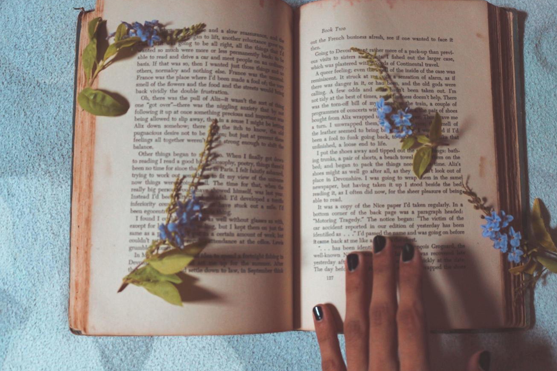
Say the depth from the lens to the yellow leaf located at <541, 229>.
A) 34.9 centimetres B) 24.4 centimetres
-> A
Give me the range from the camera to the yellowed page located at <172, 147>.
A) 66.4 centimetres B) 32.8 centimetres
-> B
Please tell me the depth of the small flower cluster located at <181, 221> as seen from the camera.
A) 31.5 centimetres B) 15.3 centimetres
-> A
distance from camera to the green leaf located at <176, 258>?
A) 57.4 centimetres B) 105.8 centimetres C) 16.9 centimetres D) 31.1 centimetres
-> D
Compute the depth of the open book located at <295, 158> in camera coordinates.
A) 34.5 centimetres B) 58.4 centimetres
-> A
